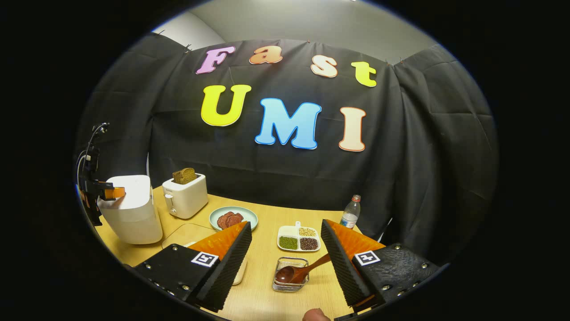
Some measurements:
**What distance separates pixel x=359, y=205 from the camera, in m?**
0.440 m

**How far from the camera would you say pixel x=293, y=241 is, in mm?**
439 mm

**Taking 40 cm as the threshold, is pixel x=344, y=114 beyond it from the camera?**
yes

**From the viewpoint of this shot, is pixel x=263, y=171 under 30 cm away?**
no

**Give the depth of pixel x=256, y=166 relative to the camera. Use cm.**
82.2 cm

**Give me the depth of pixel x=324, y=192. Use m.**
0.822 m

